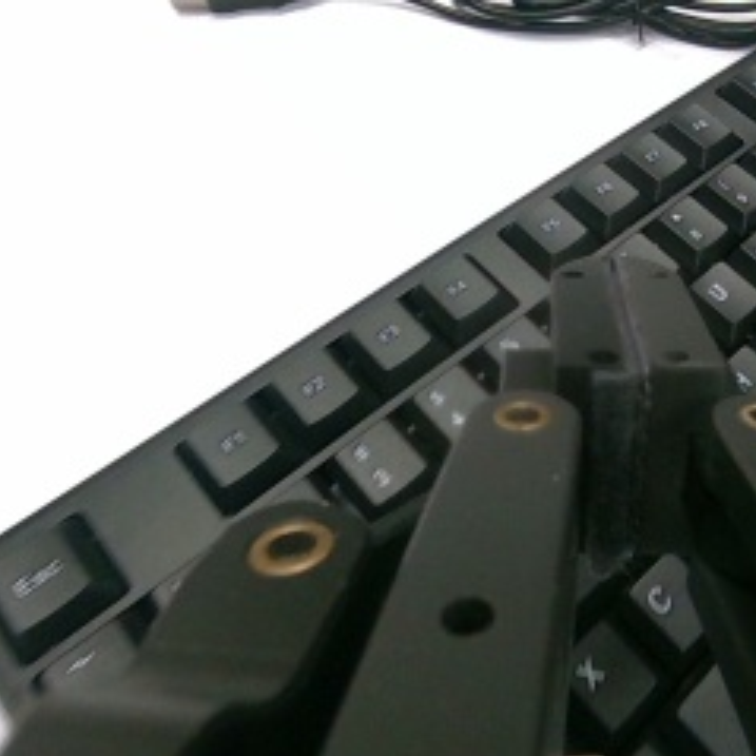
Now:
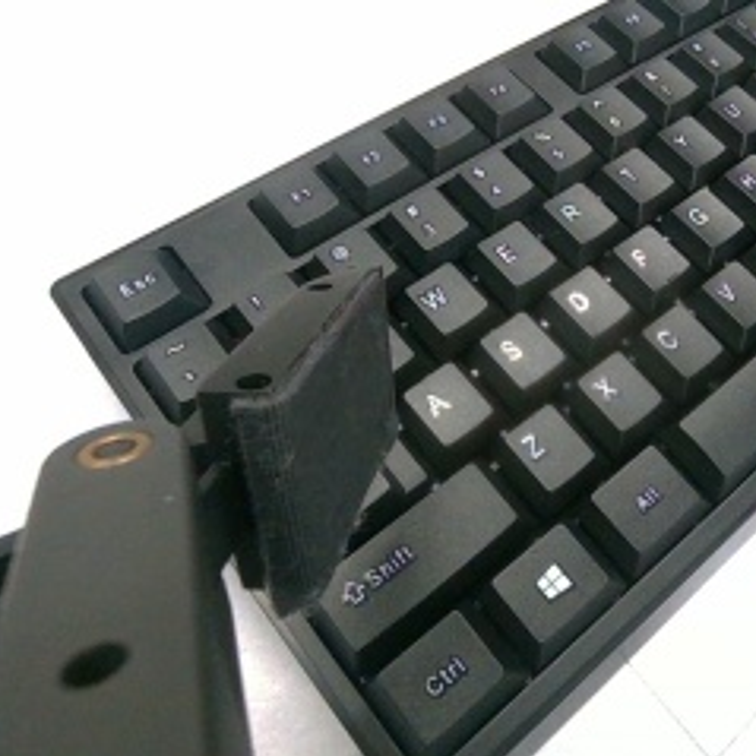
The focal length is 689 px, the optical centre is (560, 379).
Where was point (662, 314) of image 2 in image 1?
[651, 557]
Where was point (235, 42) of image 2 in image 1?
[171, 222]
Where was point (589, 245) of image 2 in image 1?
hidden
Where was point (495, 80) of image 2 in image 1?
[452, 276]
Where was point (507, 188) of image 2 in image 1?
[469, 415]
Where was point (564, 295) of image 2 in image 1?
hidden
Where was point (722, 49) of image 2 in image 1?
[703, 217]
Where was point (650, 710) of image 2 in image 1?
out of view
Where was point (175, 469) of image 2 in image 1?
out of view
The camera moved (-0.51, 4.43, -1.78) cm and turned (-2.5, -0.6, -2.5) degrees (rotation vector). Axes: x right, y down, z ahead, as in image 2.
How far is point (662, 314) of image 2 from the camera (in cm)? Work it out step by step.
Match in image 1: (651, 557)
Lens distortion: small
Without the rotation = (651, 557) rotated by (2.5, 0.6, 2.5) degrees = (650, 529)
Parallax in y = 529 - 314 = 215 px
Pixels from centre = 529 - 379 = 150 px
Depth = (focal length × move down - pixels from centre × move ahead) / parallax = (689 × 4.43 - 150 × (-1.78)) / 215 = (3052.27 - (-267)) / 215 = 3319.27 / 215 = 15.4 cm
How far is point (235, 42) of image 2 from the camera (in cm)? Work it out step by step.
Match in image 1: (171, 222)
Lens distortion: small
Without the rotation = (171, 222) rotated by (2.5, 0.6, 2.5) degrees = (184, 174)
Parallax in y = 174 - 42 = 132 px
Pixels from centre = 174 - 379 = -205 px
Depth = (focal length × move down - pixels from centre × move ahead) / parallax = (689 × 4.43 - (-205) × (-1.78)) / 132 = (3052.27 - 364.9) / 132 = 2687.37 / 132 = 20.4 cm
